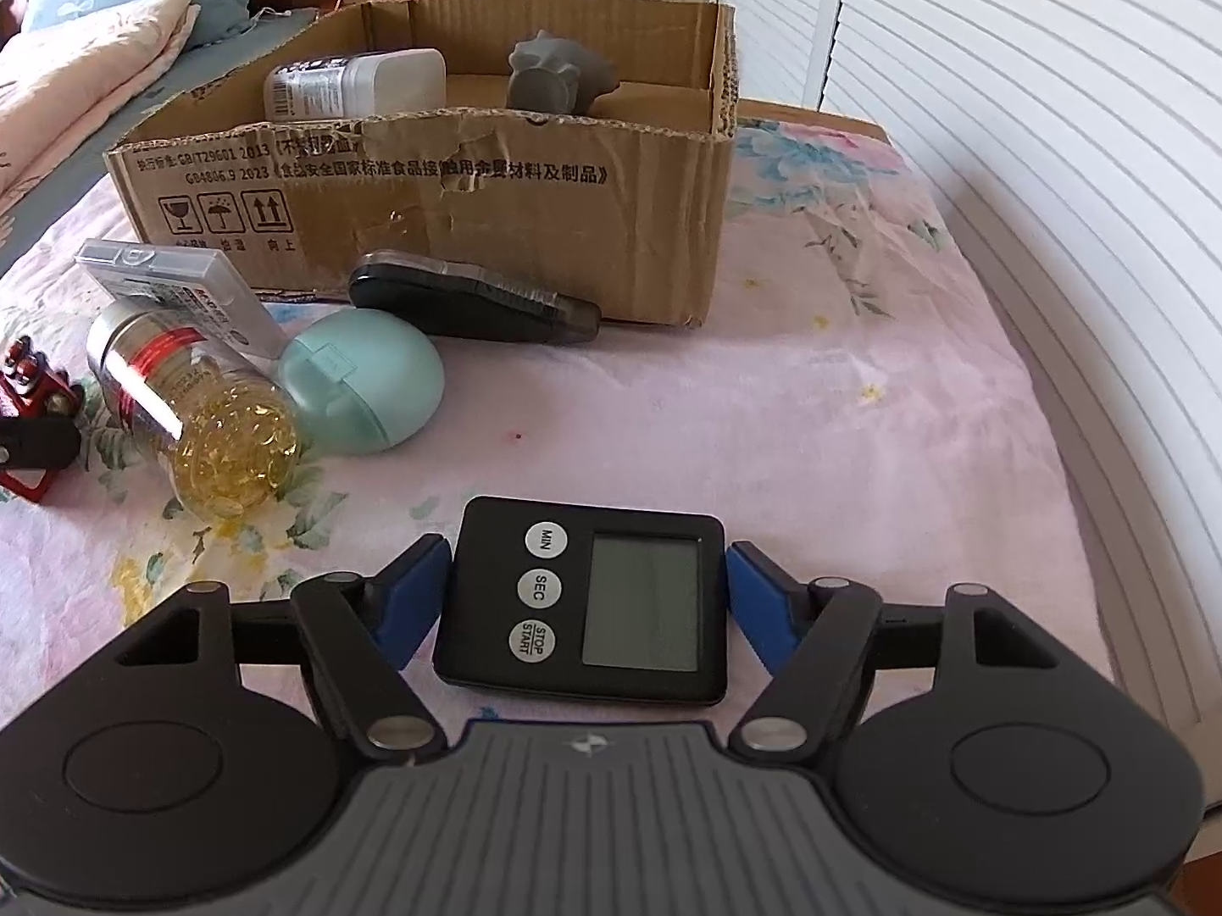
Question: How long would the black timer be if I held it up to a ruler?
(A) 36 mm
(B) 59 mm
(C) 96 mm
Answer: B

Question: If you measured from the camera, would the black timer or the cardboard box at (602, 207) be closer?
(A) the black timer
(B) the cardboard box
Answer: A

